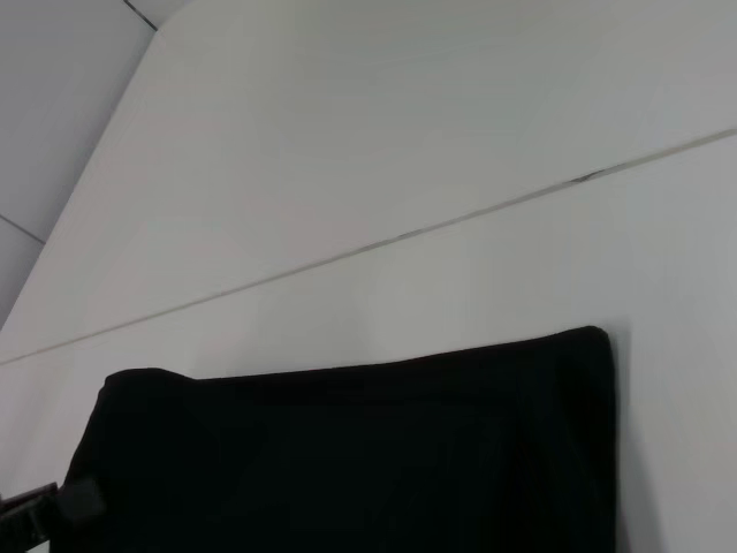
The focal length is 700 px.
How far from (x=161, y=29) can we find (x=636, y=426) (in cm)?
97.3

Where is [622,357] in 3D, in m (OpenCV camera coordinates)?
(0.099, 0.032, 0.281)

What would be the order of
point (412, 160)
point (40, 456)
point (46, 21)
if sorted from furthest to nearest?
point (46, 21) → point (40, 456) → point (412, 160)

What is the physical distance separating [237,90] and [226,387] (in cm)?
39.8

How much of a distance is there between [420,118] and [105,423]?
0.272 m

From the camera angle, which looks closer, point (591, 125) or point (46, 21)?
point (591, 125)

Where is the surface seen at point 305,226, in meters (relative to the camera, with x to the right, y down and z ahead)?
(-0.049, -0.037, 0.491)

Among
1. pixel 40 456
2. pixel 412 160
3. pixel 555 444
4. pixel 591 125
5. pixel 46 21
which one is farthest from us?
pixel 46 21

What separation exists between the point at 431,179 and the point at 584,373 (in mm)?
180

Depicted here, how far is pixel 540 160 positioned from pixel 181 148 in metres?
0.472

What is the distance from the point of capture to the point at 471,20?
0.496 meters

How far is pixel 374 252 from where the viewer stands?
423 millimetres

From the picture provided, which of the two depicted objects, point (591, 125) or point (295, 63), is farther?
point (295, 63)

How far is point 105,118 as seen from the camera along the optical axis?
971 millimetres

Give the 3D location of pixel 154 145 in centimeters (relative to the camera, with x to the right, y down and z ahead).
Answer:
(-24.9, -15.0, 79.3)

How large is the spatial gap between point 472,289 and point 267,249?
0.202 meters

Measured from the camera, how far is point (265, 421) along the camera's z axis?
0.377 m

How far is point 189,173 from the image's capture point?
68.4cm

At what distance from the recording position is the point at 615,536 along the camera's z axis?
245mm

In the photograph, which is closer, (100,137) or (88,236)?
(88,236)

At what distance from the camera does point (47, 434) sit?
0.577 m

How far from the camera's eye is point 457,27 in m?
0.503

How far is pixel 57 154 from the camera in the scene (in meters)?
0.912
